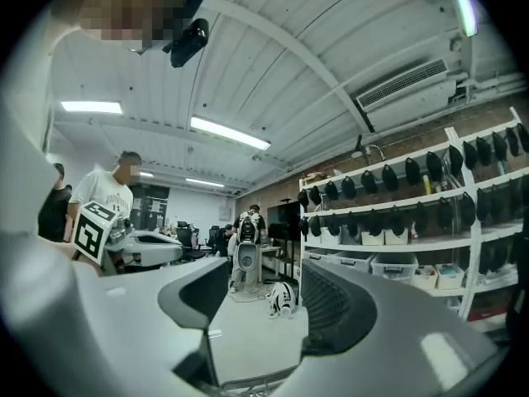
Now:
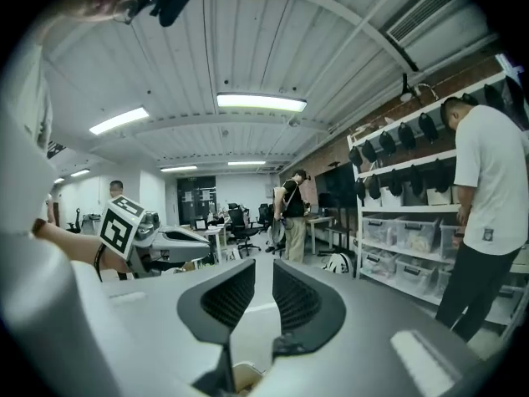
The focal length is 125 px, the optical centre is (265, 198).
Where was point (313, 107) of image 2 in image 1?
[277, 147]
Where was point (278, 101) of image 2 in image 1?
[246, 137]
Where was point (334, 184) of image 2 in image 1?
[285, 217]
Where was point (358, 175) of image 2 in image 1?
[303, 214]
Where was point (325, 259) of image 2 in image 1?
[270, 287]
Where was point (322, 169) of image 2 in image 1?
[275, 202]
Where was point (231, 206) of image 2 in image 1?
[180, 223]
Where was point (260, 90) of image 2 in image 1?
[233, 122]
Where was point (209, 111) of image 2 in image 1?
[180, 126]
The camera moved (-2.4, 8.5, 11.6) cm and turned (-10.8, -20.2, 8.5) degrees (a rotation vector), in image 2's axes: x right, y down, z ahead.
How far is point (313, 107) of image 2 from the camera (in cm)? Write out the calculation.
Same point in image 1: (277, 147)
Lens distortion: too large to triangulate
Estimated depth: about 194.1 cm
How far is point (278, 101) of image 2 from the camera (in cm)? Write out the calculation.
Same point in image 1: (246, 137)
Lens distortion: too large to triangulate
Estimated depth: about 137.3 cm
